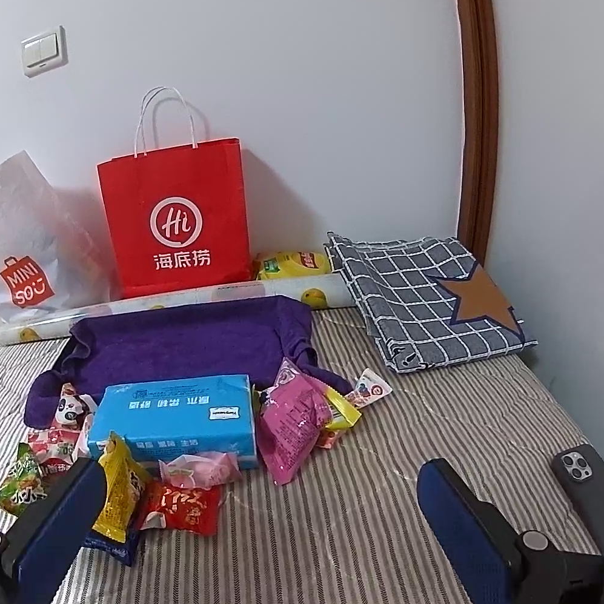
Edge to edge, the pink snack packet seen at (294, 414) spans 2.3 in.
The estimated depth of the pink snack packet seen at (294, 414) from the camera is 13.1 in.
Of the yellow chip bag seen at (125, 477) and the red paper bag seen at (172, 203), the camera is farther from the red paper bag.
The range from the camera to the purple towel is 21.2 in.
